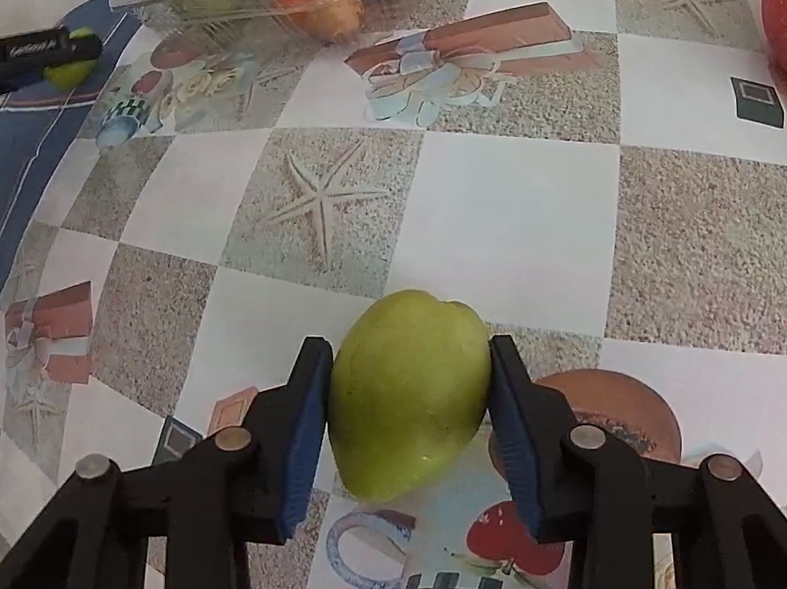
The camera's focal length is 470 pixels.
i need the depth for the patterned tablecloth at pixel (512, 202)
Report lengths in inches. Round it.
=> 6 inches
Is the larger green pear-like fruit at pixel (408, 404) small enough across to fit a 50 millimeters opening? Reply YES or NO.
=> YES
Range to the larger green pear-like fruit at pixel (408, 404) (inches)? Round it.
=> 4 inches
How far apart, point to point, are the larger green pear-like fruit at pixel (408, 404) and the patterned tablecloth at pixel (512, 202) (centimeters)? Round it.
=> 8 centimeters
